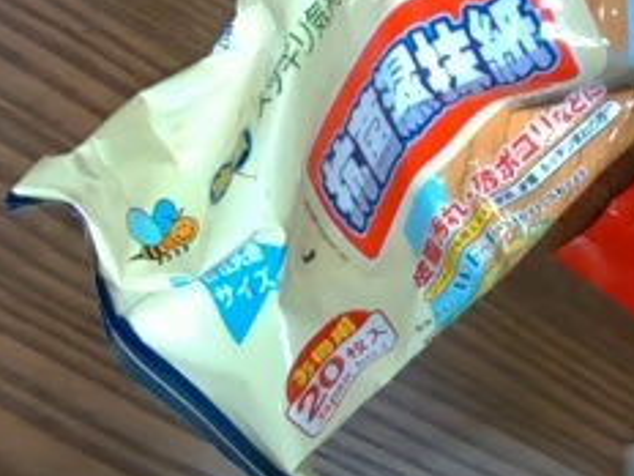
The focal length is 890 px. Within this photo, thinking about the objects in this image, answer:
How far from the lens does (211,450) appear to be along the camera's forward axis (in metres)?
0.28

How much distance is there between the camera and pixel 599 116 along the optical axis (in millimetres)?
252

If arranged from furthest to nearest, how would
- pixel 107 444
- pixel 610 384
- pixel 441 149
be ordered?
pixel 610 384, pixel 107 444, pixel 441 149

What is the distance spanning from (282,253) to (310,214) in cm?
1.4

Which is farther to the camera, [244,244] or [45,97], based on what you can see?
[45,97]

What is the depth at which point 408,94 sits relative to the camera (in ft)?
0.78

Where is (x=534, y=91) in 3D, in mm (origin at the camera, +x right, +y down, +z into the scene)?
(57, -39, 244)

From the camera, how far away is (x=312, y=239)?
8.62 inches

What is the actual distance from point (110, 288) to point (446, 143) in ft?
0.33

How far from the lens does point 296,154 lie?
8.19 inches

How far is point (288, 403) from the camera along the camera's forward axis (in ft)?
0.76

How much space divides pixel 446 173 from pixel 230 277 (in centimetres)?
7.6

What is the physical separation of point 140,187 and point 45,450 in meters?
0.10

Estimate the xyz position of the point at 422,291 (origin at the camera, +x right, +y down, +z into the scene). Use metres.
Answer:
(0.029, 0.015, 0.251)

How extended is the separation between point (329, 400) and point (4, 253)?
98mm

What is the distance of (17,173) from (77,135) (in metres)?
0.02

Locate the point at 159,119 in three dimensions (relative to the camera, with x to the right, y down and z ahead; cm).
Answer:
(-3.8, -2.8, 21.1)

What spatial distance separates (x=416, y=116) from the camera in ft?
0.80

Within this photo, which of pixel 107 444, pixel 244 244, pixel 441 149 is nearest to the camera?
pixel 244 244

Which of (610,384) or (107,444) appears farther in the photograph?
(610,384)

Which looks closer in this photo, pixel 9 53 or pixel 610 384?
pixel 9 53

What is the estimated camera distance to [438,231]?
25.3cm

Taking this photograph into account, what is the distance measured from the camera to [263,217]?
20.5 centimetres
